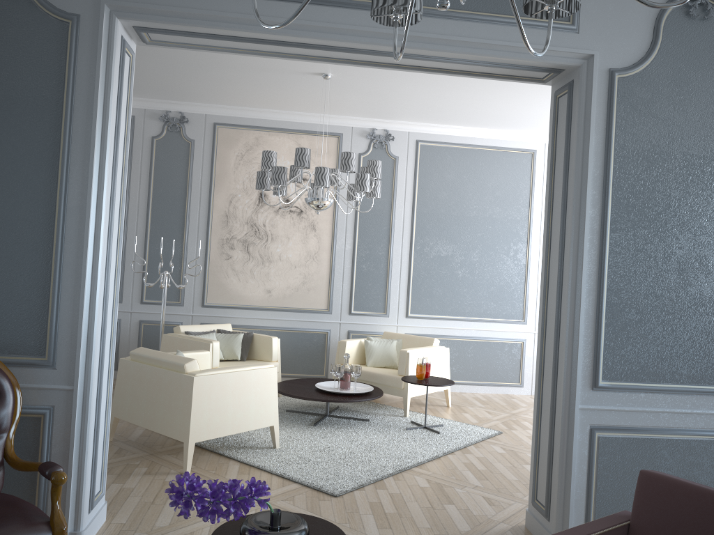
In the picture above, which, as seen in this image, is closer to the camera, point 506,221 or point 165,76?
point 165,76

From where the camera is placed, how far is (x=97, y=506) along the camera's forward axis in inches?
107

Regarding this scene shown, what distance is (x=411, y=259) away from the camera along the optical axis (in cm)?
635

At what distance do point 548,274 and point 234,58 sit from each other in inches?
117

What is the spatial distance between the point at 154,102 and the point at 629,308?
4923mm

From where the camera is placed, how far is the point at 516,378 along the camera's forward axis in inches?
255

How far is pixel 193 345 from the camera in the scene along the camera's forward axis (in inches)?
202

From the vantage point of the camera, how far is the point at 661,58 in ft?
9.21

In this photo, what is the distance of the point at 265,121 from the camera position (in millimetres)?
6220

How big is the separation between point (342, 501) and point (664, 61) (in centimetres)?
265

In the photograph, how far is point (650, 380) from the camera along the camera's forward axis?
2.78 metres

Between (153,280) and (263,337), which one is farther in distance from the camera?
(153,280)

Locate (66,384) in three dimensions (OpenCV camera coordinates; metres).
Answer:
(-1.18, 0.52, 2.50)

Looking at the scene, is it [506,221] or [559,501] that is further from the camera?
[506,221]

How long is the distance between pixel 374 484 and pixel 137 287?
140 inches

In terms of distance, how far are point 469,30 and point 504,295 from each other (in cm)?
415

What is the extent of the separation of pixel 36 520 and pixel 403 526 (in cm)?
161

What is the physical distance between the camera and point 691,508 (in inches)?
72.3

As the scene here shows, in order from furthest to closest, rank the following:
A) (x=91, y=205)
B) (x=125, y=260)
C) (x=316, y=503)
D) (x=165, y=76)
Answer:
1. (x=125, y=260)
2. (x=165, y=76)
3. (x=316, y=503)
4. (x=91, y=205)

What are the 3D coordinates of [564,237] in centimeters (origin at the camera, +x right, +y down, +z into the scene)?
(95, -9, 283)

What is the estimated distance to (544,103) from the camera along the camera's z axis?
211 inches

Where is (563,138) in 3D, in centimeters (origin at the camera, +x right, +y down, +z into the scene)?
(97, -55, 291)

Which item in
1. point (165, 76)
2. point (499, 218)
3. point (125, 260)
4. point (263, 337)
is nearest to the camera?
point (165, 76)
